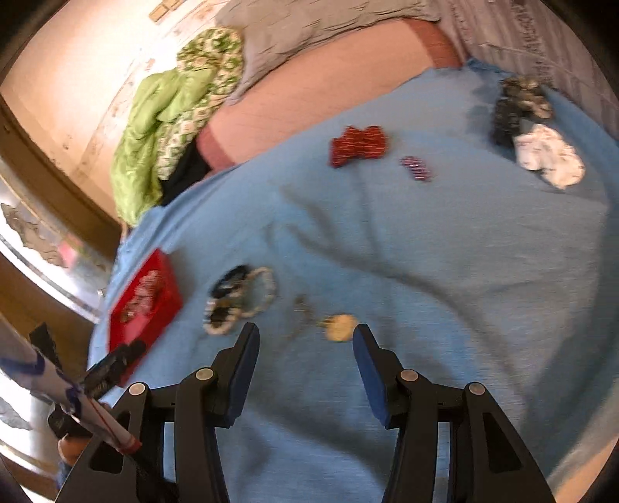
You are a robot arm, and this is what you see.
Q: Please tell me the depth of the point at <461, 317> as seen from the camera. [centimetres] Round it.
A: Estimated at 14 cm.
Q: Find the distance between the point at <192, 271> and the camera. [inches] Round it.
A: Estimated at 15 in.
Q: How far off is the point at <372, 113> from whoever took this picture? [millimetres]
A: The point at <372, 113> sits about 393 mm away.
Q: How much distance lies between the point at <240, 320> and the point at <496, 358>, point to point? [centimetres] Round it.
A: I'd say 25 cm.
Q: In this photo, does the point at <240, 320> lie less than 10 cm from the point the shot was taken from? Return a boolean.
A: false
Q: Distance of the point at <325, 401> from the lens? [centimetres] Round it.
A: I'd estimate 16 cm.
